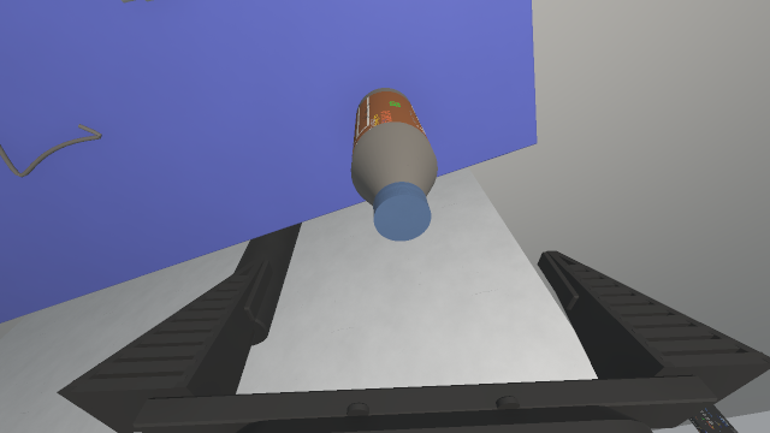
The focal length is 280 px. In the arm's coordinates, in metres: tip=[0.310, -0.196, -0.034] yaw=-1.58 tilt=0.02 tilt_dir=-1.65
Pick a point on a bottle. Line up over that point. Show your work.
Bottle: at (392, 164)
Going straight down, the gripper lands at: (398, 211)
Error right in the picture ≈ -0.001 m
Error up in the picture ≈ 0.013 m
Picture right, in the arm's axes = (cos(yaw), sin(yaw)) = (cos(-1.58), sin(-1.58)) = (-0.009, -1.000)
Picture up, in the arm's axes = (-sin(yaw), cos(yaw)) = (1.000, -0.009)
Move = error right × picture right + error up × picture up = -0.001 × (-0.009, -1.000) + 0.013 × (1.000, -0.009) = (0.013, 0.001) m
Target = tip + move = (0.310, -0.196) + (0.013, 0.001) = (0.323, -0.195) m
Distance to move = √(0.013² + 0.001²) = 0.013 m
Lined up before moving (within 0.02 m)? 0.013 < 0.02, so yes
